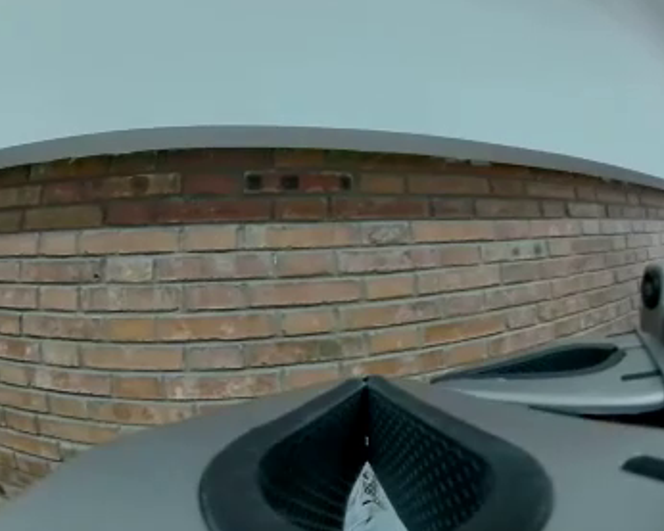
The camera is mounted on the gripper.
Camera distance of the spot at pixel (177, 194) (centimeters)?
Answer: 54.6 centimeters
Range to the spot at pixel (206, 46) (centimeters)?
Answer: 42.5 centimeters
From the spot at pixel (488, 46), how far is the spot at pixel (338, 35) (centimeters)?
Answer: 37.3 centimeters
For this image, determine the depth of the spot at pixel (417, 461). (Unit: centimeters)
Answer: 7.7 centimeters
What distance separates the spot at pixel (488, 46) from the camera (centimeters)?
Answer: 52.0 centimeters
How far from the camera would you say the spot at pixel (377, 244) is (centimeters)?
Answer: 60.2 centimeters
